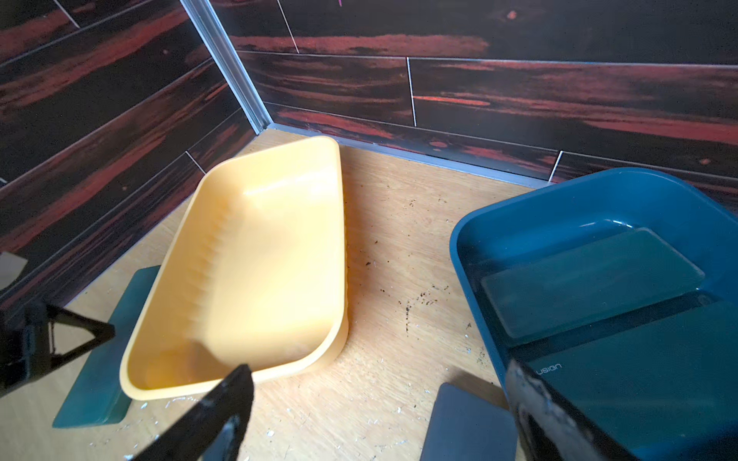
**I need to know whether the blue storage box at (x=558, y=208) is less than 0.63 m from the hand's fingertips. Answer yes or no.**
yes

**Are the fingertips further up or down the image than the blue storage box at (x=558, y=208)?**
down

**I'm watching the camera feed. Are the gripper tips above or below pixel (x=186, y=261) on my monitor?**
below

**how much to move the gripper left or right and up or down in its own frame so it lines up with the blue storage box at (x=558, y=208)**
0.205 m right, 0.024 m down

